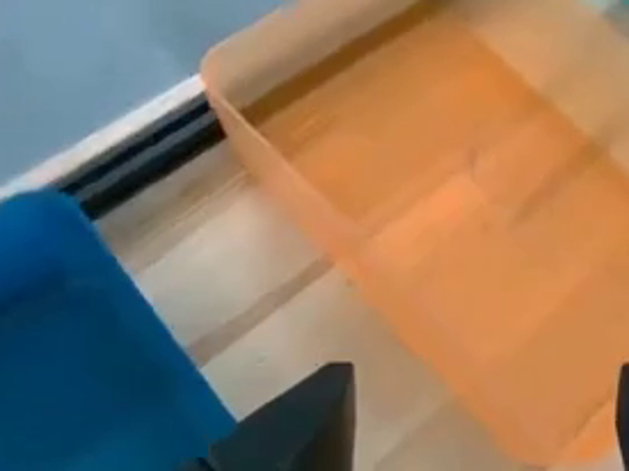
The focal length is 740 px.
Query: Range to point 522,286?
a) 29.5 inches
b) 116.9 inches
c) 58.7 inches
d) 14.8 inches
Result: d
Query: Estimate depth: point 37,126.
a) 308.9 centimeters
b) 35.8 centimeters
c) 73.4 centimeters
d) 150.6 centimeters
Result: d
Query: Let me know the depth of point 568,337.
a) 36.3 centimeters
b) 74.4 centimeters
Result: a
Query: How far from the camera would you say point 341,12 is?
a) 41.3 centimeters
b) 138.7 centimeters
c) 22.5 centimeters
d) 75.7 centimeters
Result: a
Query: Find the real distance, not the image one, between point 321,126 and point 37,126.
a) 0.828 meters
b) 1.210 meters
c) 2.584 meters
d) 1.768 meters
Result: b
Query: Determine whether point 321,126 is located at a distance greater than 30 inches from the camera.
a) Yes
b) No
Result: b
